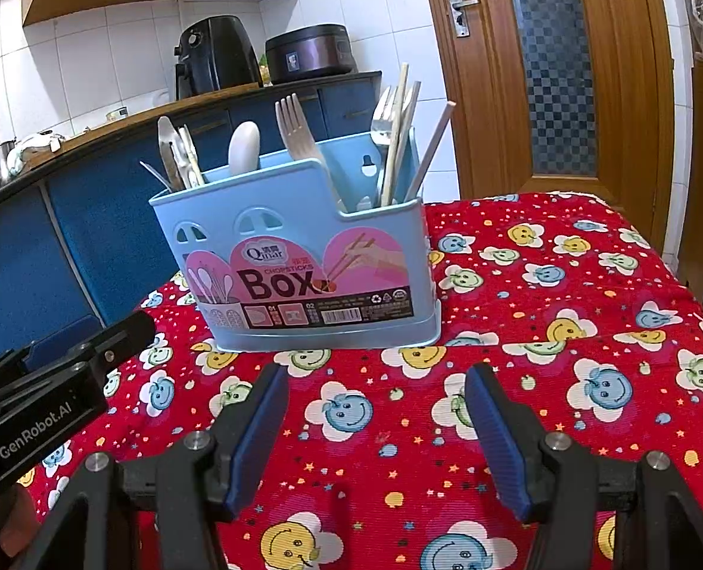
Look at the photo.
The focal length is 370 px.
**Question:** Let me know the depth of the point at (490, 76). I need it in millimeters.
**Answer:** 1078 mm.

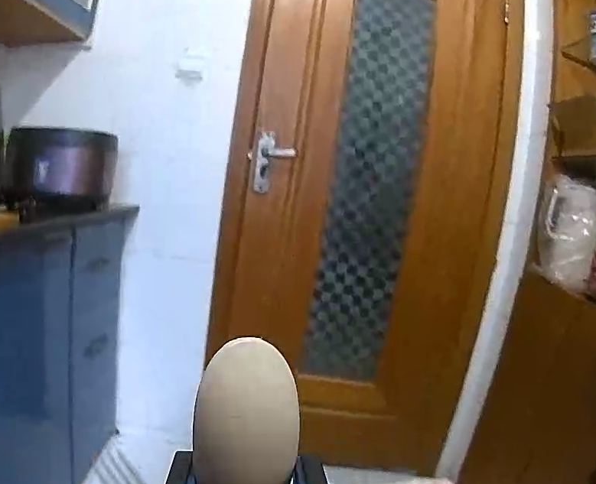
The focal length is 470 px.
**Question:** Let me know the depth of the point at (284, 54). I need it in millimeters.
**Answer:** 1342 mm.

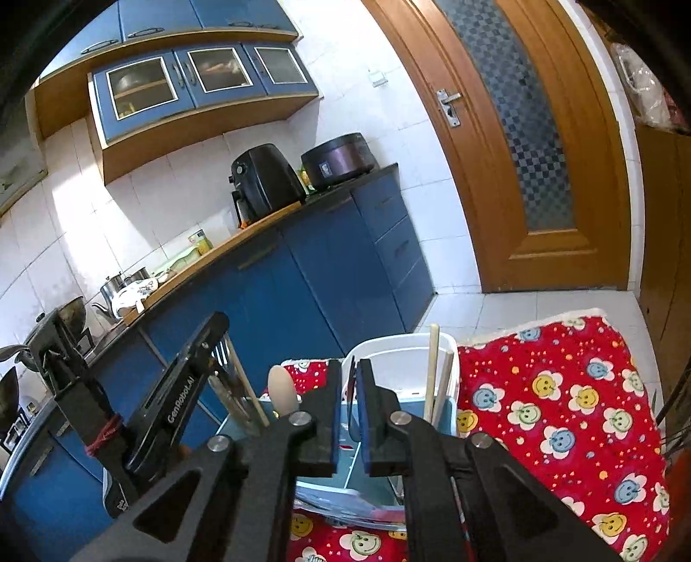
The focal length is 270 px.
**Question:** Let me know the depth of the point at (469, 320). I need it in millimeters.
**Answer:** 1220 mm.

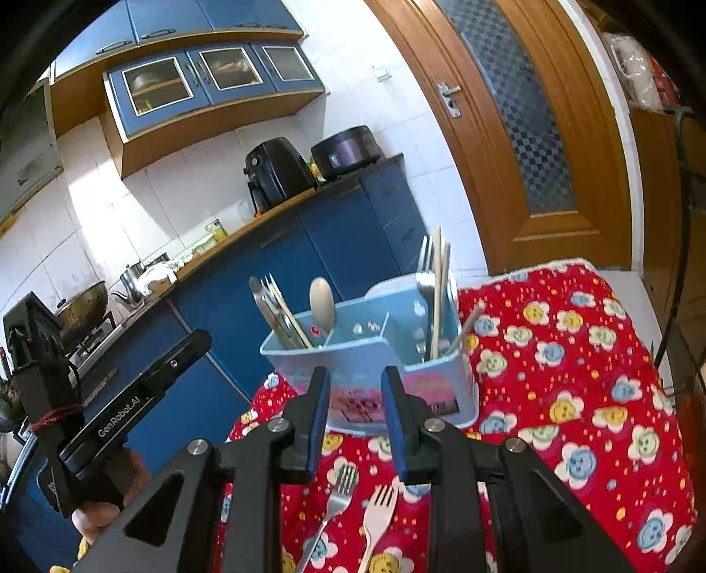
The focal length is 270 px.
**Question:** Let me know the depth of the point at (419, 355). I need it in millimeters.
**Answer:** 274 mm.

